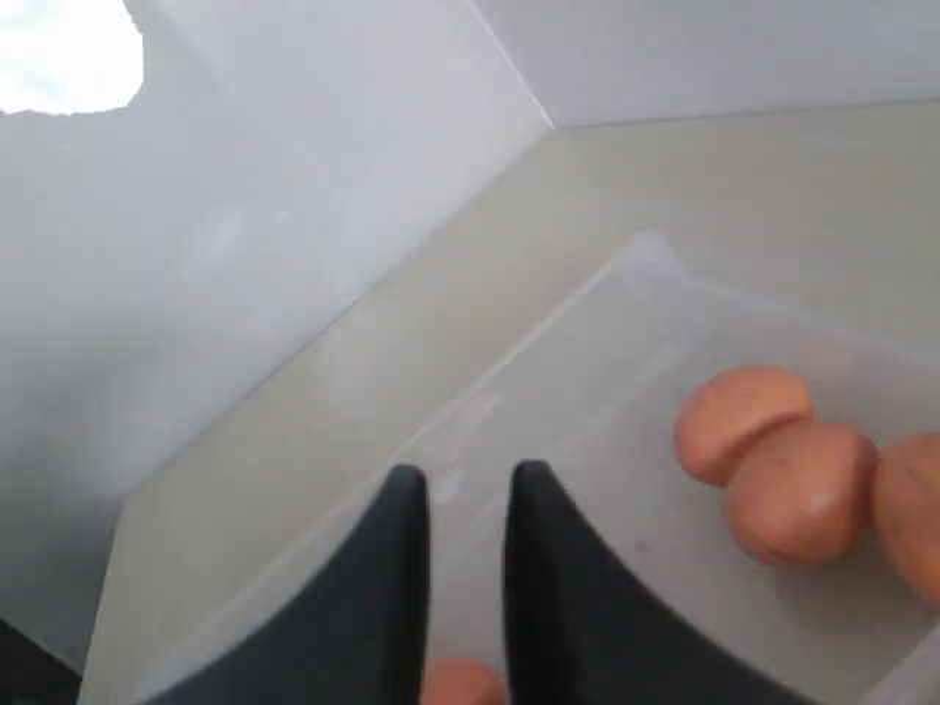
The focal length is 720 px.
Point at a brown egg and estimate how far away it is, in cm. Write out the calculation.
Location: (749, 400)
Endpoints: (680, 461), (790, 373)
Span in pixels = sqrt((790 - 680)^2 + (461 - 373)^2) = 141 px
Physical span: about 5.5 cm
Distance = focal length * physical span / span in pixels = 720 * 5.5 / 141 = 28.1 cm
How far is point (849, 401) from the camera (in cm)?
28.0
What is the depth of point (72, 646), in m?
0.870
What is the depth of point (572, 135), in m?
0.846
